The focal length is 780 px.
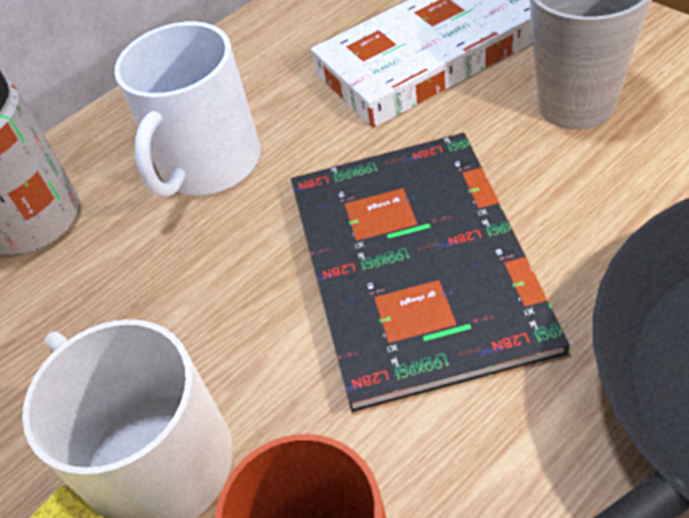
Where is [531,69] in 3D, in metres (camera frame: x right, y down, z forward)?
(0.152, -0.154, 0.640)

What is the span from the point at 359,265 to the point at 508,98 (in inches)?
7.99

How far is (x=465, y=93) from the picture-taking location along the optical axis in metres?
0.633

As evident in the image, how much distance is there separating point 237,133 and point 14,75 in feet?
1.805

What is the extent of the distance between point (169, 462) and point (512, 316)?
0.222 metres

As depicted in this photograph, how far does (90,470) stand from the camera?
371 mm

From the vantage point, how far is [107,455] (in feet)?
1.529

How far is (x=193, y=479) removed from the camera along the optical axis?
1.363 ft

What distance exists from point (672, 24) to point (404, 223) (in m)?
0.304

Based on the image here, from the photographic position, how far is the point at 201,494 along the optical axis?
429mm

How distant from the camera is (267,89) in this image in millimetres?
673

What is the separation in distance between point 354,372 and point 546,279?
14.1 cm

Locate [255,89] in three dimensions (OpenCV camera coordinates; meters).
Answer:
(-0.077, -0.146, 0.675)

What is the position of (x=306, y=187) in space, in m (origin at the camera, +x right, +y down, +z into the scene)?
(-0.028, -0.053, 0.575)

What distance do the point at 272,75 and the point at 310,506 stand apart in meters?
0.403

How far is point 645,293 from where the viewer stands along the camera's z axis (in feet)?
1.552

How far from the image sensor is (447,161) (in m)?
0.572

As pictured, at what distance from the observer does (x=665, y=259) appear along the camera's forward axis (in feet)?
1.570
